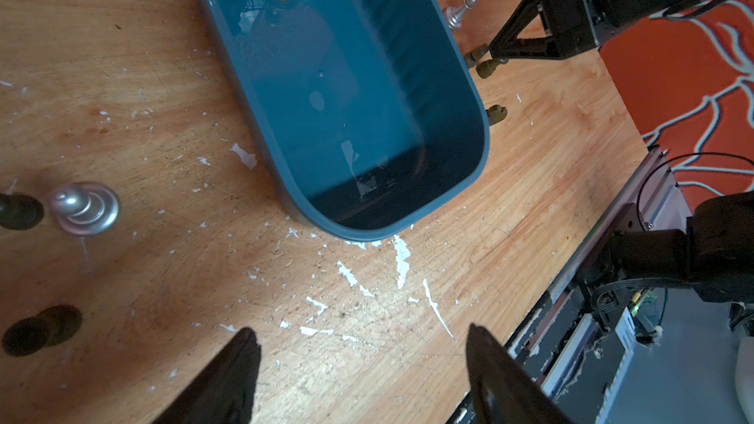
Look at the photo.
<question>How far is it from the fingertips to the teal storage box at (343, 102)?
(A) 10.9 cm
(B) 18.1 cm</question>
<answer>B</answer>
